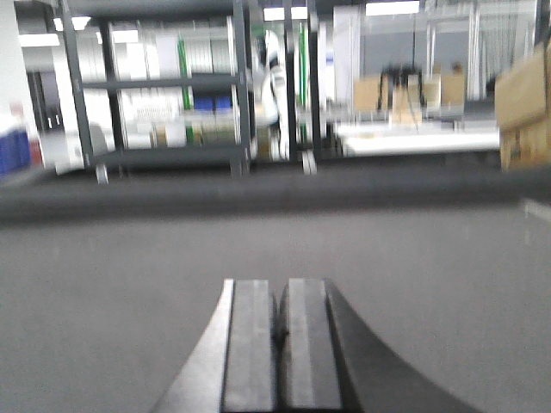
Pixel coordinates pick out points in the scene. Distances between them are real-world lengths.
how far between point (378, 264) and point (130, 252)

It's about 41.5 cm.

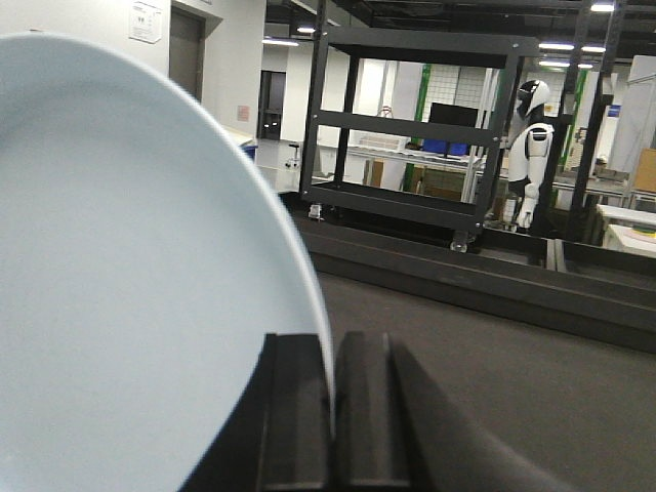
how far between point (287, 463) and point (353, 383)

It's about 2.4 cm.

